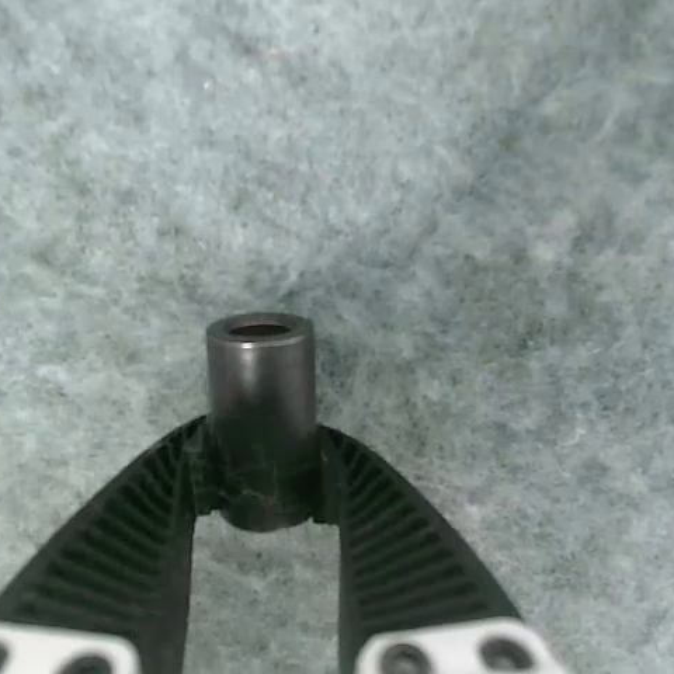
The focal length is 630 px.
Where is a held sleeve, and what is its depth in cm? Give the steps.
Location: (261, 407)
Endpoints: (257, 313), (268, 529)
Span in the image = √((268 − 257)² + (529 − 313)²) = 216 px
Real span ≈ 3.8 cm
Depth = focal length × real span ÷ span in the image = 630 × 3.8 ÷ 216 = 11.1 cm
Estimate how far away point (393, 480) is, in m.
0.10
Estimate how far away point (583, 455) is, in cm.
13.3
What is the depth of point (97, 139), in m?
0.12
